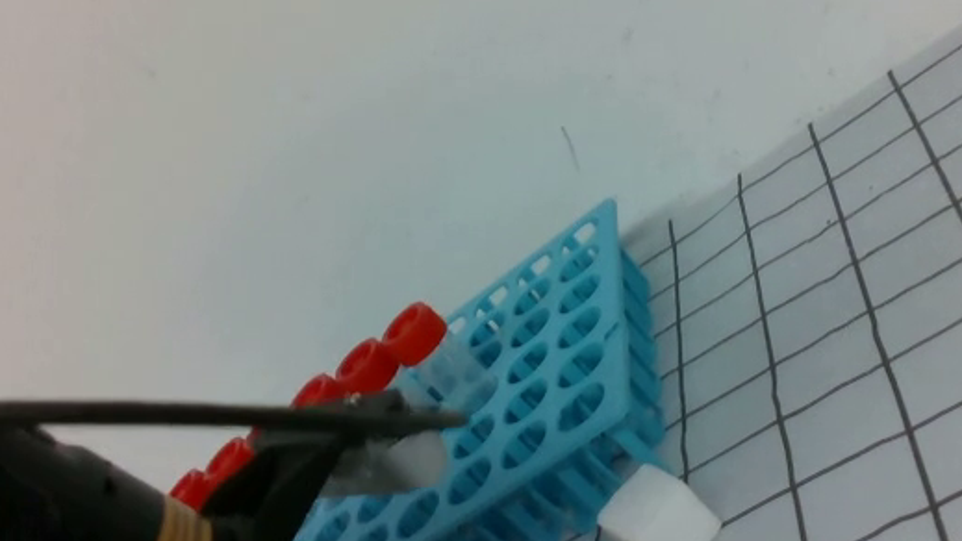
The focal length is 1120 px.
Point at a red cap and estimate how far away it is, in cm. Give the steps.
Pixel: (414, 332)
Endpoints: (394, 354), (434, 313)
Span in the image = √((434 - 394)² + (354 - 313)²) = 57 px
True span ≈ 2.5 cm
Distance from the camera = focal length · true span / span in the image = 1120 · 2.5 / 57 = 49.1 cm
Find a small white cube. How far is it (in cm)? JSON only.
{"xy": [653, 517], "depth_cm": 40.4}
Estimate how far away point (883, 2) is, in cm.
53.2
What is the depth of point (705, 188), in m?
0.590
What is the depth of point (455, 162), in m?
0.594
